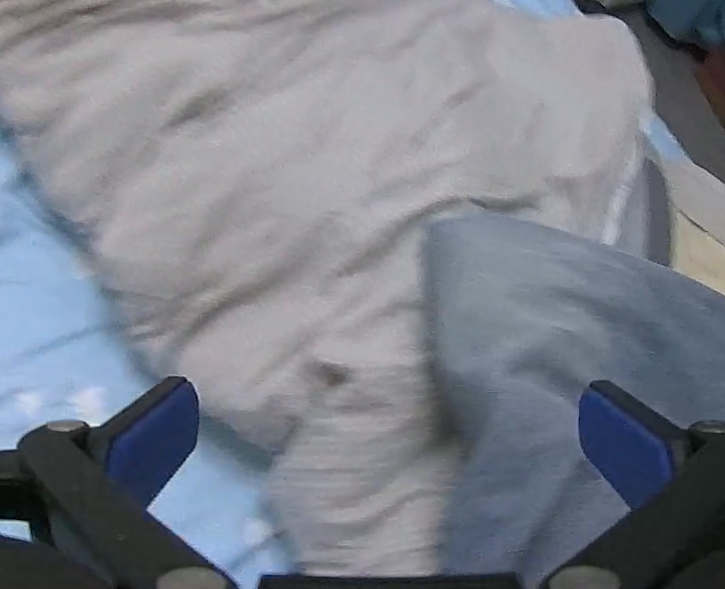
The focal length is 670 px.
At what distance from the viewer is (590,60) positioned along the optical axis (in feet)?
1.977

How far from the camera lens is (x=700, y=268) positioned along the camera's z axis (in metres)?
0.554

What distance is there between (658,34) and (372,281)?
2.137 metres

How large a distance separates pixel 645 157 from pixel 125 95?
1.404ft

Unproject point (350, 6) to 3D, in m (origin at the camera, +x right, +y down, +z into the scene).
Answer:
(-0.012, -0.245, 0.532)

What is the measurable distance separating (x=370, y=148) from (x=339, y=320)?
0.124 metres

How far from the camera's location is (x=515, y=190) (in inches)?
17.80

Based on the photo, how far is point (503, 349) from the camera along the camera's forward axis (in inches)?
12.45

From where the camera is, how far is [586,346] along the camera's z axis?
12.96 inches

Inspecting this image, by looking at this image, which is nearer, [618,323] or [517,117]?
[618,323]

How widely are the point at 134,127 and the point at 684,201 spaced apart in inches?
20.10

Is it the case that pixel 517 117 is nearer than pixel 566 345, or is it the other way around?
pixel 566 345

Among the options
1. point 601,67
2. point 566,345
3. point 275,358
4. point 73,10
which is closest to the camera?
point 566,345

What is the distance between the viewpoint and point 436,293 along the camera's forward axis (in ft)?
1.220

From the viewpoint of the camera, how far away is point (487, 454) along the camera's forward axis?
29.1 cm

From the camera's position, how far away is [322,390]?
385mm

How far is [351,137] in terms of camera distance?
17.40 inches

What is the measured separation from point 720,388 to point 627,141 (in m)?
0.242

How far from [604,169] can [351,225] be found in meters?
0.225

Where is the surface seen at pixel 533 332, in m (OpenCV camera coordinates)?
(0.084, 0.020, 0.323)

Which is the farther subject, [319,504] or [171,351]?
[171,351]

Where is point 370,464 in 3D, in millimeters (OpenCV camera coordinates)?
(4, 93, 355)

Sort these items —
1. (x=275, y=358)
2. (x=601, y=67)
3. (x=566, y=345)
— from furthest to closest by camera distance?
(x=601, y=67) > (x=275, y=358) > (x=566, y=345)
